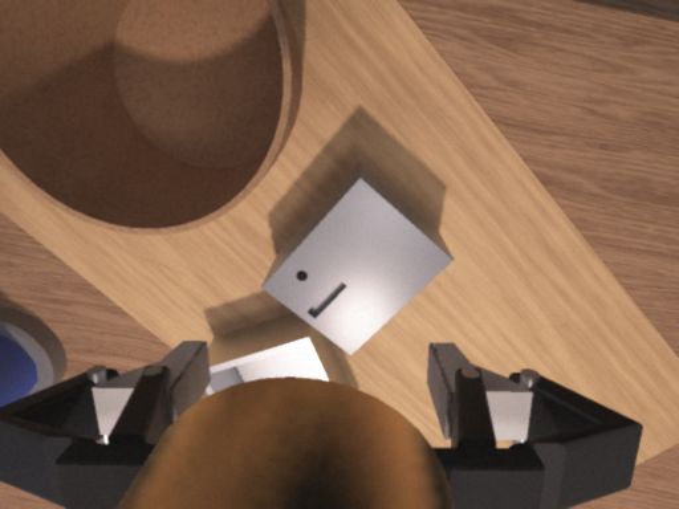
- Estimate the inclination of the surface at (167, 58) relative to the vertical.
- ~90°
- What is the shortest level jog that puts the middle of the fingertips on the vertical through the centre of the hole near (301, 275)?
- ~4.3 cm
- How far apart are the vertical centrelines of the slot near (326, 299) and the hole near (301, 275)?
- ~2.4 cm
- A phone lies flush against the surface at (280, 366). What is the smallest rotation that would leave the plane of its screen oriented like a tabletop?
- ~0°
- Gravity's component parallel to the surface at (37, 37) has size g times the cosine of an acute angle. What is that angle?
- ~5°
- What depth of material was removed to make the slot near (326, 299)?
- ~0.6 cm
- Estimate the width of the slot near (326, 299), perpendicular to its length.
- ~0.7 cm
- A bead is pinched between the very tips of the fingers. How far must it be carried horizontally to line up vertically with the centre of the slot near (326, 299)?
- ~5.3 cm
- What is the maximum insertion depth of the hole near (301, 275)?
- ~1.1 cm
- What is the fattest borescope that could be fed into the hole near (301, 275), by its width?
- ~0.8 cm
